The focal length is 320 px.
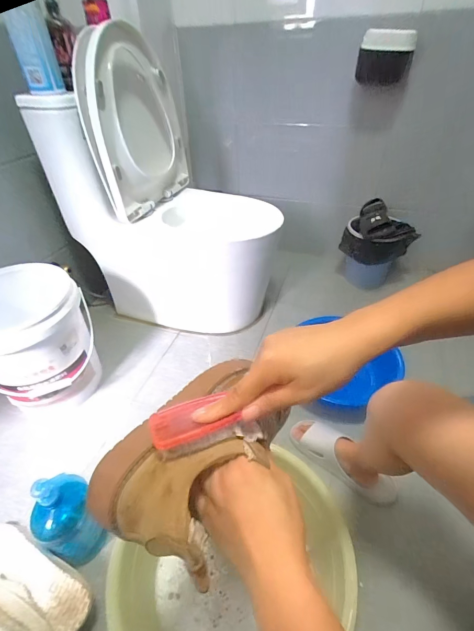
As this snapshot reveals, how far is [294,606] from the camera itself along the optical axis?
0.218 meters

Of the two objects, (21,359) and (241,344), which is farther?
(241,344)

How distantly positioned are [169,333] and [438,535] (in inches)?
35.37

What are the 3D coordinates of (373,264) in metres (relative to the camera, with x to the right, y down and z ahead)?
(0.532, -0.199, 1.250)

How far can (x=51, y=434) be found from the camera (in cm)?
88.9

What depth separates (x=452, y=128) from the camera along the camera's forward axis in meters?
1.090

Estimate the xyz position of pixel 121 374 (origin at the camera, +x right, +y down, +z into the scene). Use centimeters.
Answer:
(-36.9, 18.9, 101.8)

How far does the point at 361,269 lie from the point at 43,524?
1.231 metres

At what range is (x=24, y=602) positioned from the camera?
1.744ft

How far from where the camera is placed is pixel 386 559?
646 millimetres

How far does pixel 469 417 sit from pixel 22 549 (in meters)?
0.768

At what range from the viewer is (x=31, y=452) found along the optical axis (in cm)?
85.2

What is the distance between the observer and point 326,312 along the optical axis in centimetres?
127.0

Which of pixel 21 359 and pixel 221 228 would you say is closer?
pixel 21 359

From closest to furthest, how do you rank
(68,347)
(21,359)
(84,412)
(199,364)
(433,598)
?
1. (433,598)
2. (21,359)
3. (68,347)
4. (84,412)
5. (199,364)

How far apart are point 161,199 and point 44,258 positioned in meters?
0.449

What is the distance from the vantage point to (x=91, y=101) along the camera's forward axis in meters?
0.795

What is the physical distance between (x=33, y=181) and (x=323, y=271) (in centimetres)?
109.7

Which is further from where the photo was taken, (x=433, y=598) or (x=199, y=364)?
(x=199, y=364)

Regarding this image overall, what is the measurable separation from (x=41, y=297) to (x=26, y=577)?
2.047ft

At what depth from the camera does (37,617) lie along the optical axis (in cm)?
52.2

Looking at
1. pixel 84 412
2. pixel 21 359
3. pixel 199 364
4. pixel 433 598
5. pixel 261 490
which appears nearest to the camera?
pixel 261 490

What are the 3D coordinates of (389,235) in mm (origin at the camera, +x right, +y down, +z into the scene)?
(527, -276, 1106)
